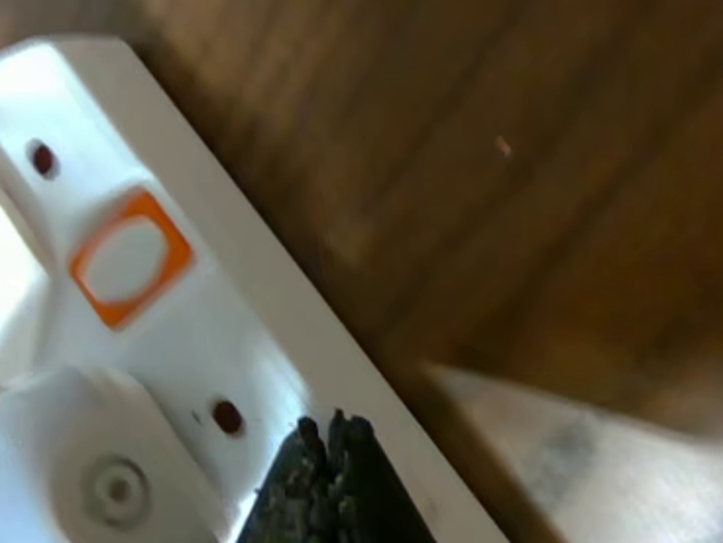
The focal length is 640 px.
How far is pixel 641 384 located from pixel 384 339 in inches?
1.58

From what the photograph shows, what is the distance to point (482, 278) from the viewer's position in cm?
10.0

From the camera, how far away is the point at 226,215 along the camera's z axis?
0.108m

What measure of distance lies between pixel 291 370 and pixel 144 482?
0.027m

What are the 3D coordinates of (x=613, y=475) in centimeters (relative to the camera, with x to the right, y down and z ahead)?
(3.8, 3.1, 10.0)

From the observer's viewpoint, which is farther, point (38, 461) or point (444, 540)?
point (444, 540)

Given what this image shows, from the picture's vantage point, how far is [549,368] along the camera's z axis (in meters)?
0.100

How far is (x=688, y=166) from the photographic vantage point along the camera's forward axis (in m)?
0.083

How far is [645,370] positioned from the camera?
0.305 feet

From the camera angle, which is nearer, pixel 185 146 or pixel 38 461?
pixel 38 461

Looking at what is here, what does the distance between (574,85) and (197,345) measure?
0.223 feet

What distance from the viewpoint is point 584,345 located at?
0.315 ft

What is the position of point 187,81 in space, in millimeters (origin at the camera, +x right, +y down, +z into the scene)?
(-32, -35, 115)

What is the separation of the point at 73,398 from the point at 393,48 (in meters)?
0.069

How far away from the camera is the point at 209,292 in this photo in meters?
0.101

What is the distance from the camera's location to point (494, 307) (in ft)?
0.330

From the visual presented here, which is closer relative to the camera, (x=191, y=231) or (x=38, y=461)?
(x=38, y=461)

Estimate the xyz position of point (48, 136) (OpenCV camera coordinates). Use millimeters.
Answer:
(-54, -23, 104)

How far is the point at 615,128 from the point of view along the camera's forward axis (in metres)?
0.085

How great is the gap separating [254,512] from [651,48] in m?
0.073
